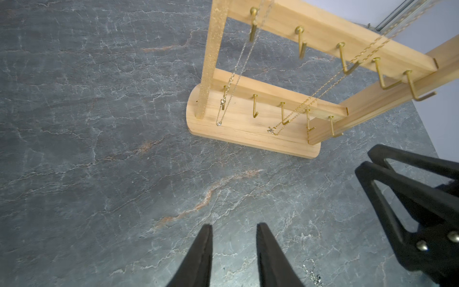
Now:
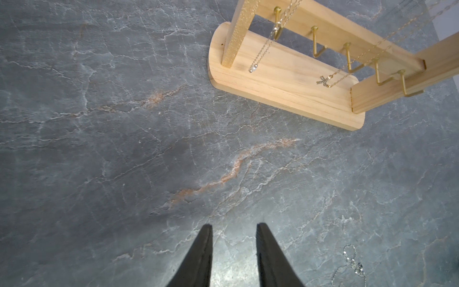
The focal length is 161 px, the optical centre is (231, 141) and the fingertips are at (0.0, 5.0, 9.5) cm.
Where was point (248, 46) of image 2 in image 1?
[217, 100]
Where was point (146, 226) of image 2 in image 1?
[136, 247]
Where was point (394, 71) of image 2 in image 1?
[325, 116]
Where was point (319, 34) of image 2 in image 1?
[258, 98]
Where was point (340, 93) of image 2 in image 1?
[297, 128]
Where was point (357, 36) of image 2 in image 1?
[286, 98]
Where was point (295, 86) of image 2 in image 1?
[257, 127]
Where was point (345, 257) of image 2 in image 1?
[304, 270]
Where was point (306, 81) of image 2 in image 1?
[266, 122]
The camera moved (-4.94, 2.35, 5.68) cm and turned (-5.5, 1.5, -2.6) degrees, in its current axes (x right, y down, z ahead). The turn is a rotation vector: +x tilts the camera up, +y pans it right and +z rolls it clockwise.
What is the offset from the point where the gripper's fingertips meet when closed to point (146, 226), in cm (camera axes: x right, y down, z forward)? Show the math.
Match in image 1: (136, 247)
Lens distortion: small
With the camera's turn undone = (136, 247) rotated by (5.5, -1.5, 2.6) degrees = (131, 223)
Shift in x = 131 - 146 = -15 px
Pixels from centre = 131 - 231 = -100 px
Depth = (focal length * move right - pixels from centre * move ahead) / shift = (161 * (-4.94) - (-100) * 5.68) / (-15) = (-795.34 - (-568)) / (-15) = -227.34 / (-15) = 15.2 cm
Right of the camera ~ -8.0 cm
Down from the camera ~ 7.4 cm
Offset = (right, down, depth) - fingertips = (-8.0, 7.4, 15.2) - (0.0, 5.0, 9.5) = (-8.0, 2.4, 5.7) cm
Between the fingers? no
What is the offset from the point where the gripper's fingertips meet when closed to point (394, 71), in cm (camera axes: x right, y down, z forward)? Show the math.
Match in image 1: (325, 116)
Lens distortion: small
With the camera's turn undone = (325, 116) rotated by (5.5, -1.5, 2.6) degrees = (322, 105)
Shift in x = 322 - 394 = -72 px
Pixels from centre = 322 - 231 = 91 px
Depth = (focal length * move right - pixels from centre * move ahead) / shift = (161 * (-4.94) - 91 * 5.68) / (-72) = (-795.34 - 516.88) / (-72) = -1312.22 / (-72) = 18.2 cm
Right of the camera ~ 18.4 cm
Down from the camera ~ -7.5 cm
Offset = (right, down, depth) - fingertips = (18.4, -7.5, 18.2) - (0.0, 5.0, 9.5) = (18.4, -12.5, 8.7) cm
Between the fingers? no
